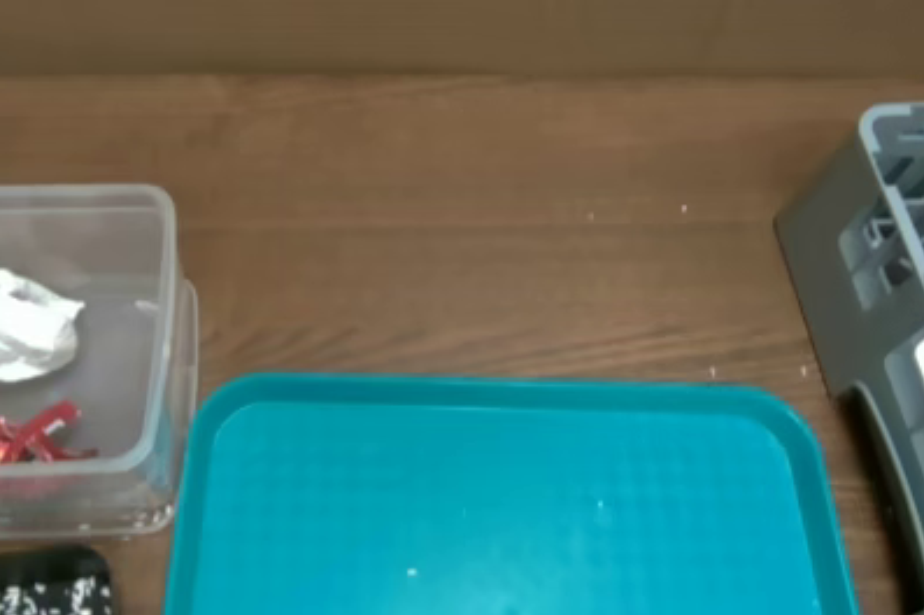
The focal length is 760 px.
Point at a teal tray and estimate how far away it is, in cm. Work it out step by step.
Location: (506, 567)
Endpoints: (166, 606), (855, 606)
Apparent size = 855 - 166 = 689 px
Physical size ≈ 41.0 cm
Distance from the camera = focal length * physical size / apparent size = 760 * 41.0 / 689 = 45.2 cm
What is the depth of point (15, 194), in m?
0.452
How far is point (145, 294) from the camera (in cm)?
53.3
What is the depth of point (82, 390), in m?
0.509
